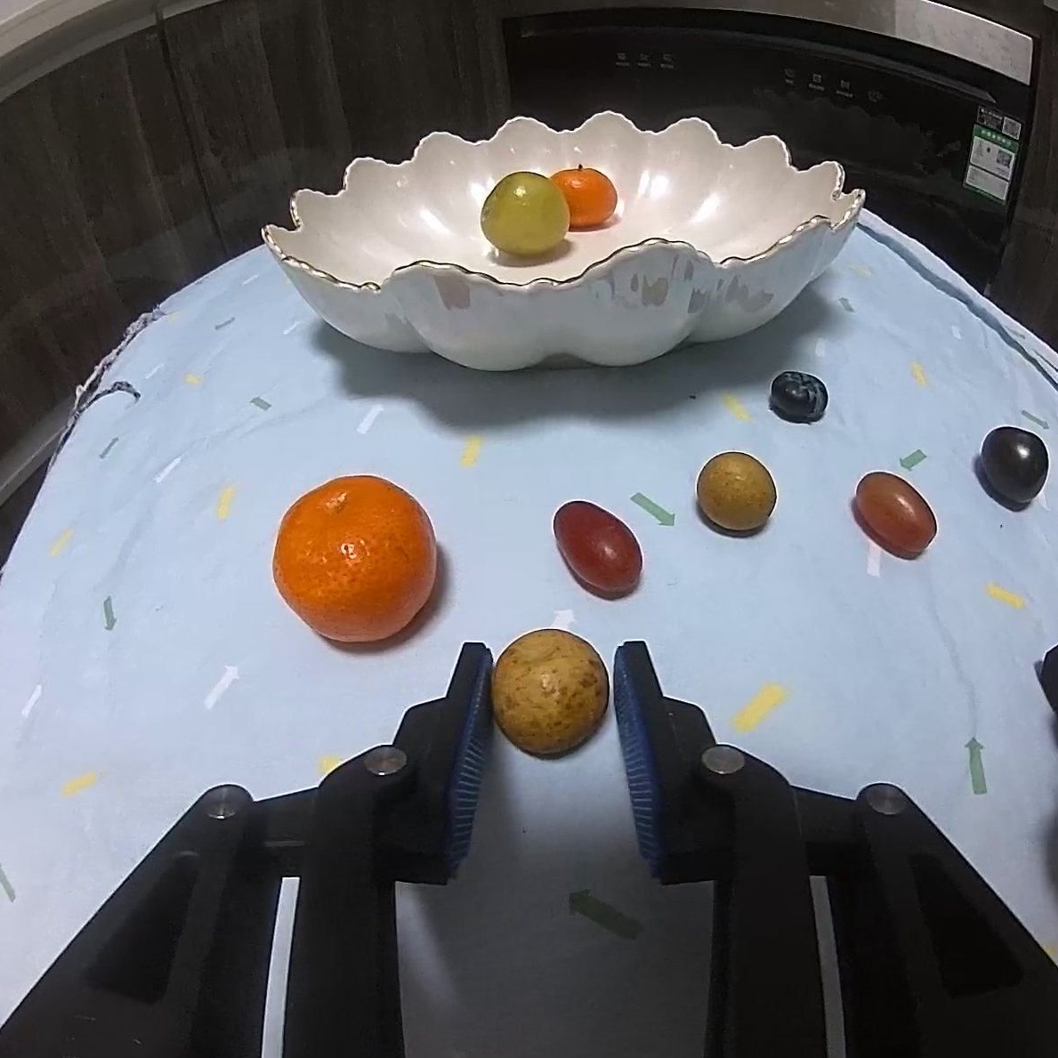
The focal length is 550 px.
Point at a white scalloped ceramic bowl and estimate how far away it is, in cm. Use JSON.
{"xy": [714, 238], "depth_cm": 27.7}
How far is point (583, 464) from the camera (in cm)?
17.7
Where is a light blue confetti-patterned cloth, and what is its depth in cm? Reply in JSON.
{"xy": [101, 715], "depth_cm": 12.3}
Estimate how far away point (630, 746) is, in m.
0.10
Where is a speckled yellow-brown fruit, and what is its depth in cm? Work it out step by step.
Pixel: (551, 679)
Edges: (549, 629), (549, 755)
Size in pixels = 755 − 629 = 126 px
Physical size ≈ 2.7 cm
Distance = focal length × physical size ÷ size in pixels = 550 × 2.7 ÷ 126 = 11.8 cm
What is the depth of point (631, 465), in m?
0.17
